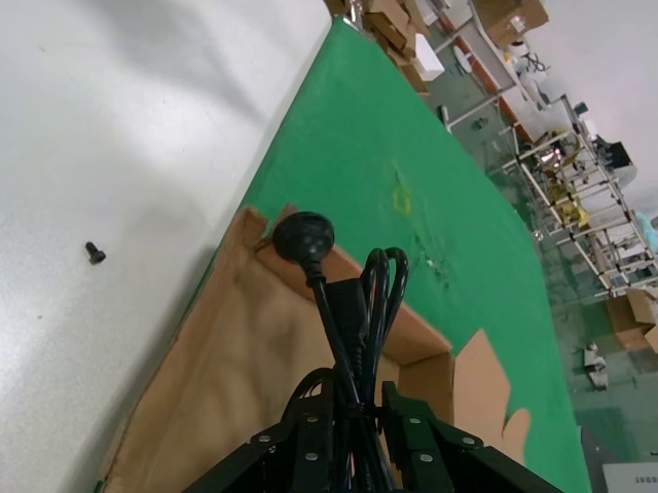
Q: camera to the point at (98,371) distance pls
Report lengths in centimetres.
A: 19.9 centimetres.
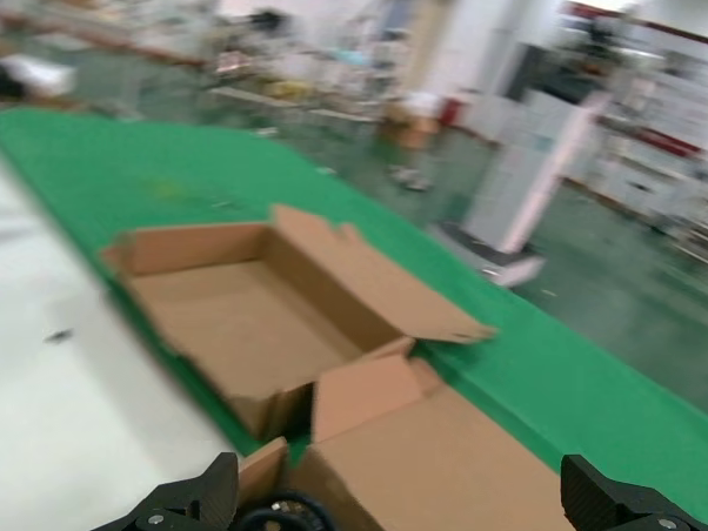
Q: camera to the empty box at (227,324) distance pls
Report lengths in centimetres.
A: 46.8 centimetres.
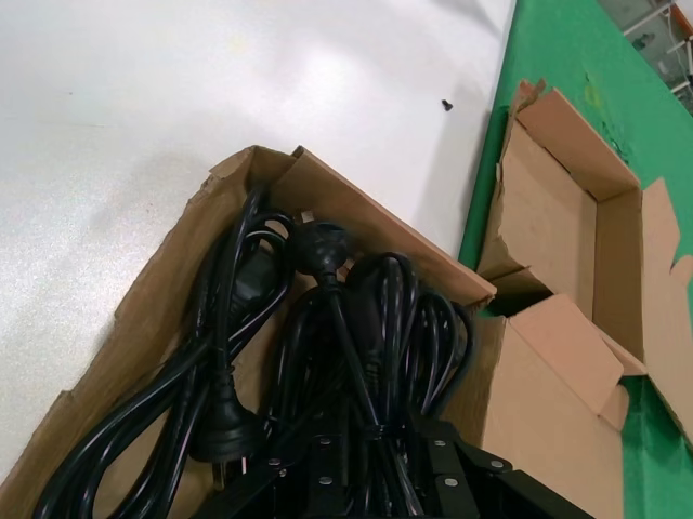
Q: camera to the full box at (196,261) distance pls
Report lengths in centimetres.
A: 22.8 centimetres.
